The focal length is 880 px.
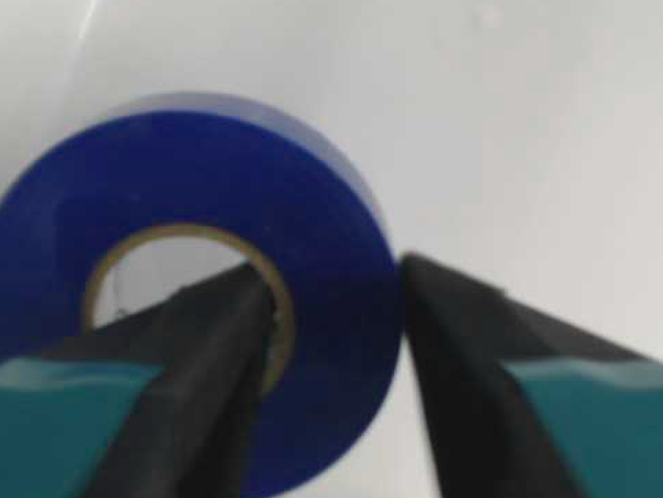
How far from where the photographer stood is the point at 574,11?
20.2 cm

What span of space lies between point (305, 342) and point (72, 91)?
0.331 ft

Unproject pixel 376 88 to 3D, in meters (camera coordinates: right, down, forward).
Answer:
(0.010, -0.037, 0.202)

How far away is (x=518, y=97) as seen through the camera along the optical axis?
0.202 metres

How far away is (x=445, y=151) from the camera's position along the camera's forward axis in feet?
0.666

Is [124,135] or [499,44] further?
[499,44]

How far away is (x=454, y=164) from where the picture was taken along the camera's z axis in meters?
0.203

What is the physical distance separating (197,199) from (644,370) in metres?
0.064

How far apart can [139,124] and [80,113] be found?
3.48 inches

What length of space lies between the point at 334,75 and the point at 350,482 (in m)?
0.095

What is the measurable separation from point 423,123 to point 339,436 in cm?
8.8

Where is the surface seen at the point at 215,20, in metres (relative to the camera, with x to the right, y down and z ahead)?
(-0.027, -0.053, 0.201)

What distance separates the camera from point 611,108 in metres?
0.203

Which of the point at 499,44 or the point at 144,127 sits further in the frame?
the point at 499,44

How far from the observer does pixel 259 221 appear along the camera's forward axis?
12.8 centimetres

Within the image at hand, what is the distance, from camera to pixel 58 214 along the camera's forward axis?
0.127 meters

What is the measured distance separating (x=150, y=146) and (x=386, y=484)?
116mm

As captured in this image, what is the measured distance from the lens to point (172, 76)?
202 millimetres

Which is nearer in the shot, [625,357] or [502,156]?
[625,357]

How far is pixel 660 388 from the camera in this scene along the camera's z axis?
99 millimetres

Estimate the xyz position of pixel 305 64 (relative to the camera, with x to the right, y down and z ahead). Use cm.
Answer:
(-0.6, -4.2, 20.1)
